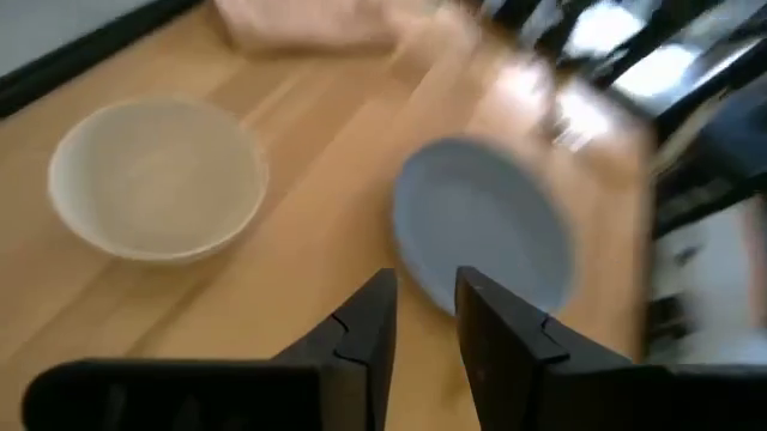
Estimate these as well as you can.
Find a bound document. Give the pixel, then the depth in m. Bound document not found.
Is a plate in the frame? Yes.
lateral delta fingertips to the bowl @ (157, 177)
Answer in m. 0.233 m to the left.
